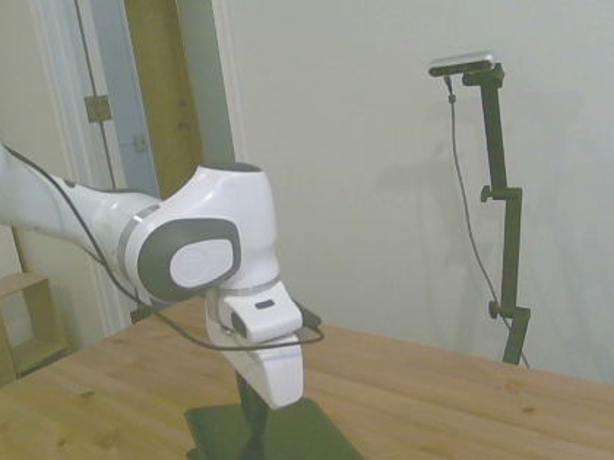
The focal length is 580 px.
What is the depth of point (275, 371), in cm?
60.8
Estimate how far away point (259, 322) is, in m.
0.61
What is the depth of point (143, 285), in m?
0.56
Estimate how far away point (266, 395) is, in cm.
63.1
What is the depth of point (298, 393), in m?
0.63
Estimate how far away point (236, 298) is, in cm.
63.3
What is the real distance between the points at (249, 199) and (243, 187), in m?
0.01
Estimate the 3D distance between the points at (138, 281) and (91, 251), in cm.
10.2
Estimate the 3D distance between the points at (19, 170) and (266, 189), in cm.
24.3
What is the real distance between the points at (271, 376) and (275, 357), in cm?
2.0
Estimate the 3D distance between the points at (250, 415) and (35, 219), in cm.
34.5
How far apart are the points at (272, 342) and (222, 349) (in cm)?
13.8
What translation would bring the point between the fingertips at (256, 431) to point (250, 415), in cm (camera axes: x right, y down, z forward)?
-0.6, -2.9, -2.6
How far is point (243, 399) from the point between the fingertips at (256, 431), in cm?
5.0
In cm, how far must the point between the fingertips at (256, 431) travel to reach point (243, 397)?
5.2
